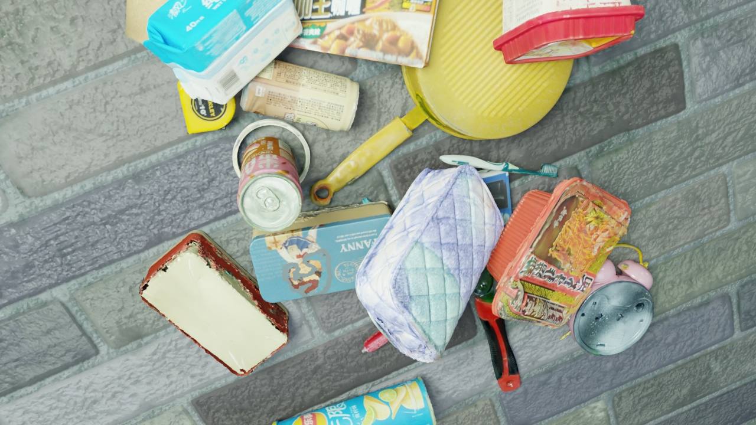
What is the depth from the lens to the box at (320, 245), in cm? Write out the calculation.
Opposite edges: (249, 244), (389, 219)
Real size across the line of sight ≈ 16.5 cm
Size in the image = sqrt((389 - 249)^2 + (244 - 219)^2) = 142 px
Focal length ≈ 540 px
Distance from the camera = focal length * real size / size in the image = 540 * 16.5 / 142 = 62.7 cm
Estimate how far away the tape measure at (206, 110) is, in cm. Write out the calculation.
Opposite edges: (181, 107), (235, 107)
Real size across the line of sight ≈ 5.7 cm
Size in the image = 235 - 181 = 54 px
Distance from the camera = focal length * real size / size in the image = 540 * 5.7 / 54 = 57.0 cm
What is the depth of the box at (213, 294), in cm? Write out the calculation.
Opposite edges: (162, 255), (270, 357)
Real size across the line of sight ≈ 17.2 cm
Size in the image = sqrt((270 - 162)^2 + (357 - 255)^2) = 149 px
Distance from the camera = focal length * real size / size in the image = 540 * 17.2 / 149 = 62.3 cm
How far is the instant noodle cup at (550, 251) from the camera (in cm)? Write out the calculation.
Opposite edges: (584, 180), (507, 319)
Real size across the line of sight ≈ 19.7 cm
Size in the image = sqrt((584 - 507)^2 + (319 - 180)^2) = 159 px
Distance from the camera = focal length * real size / size in the image = 540 * 19.7 / 159 = 66.9 cm
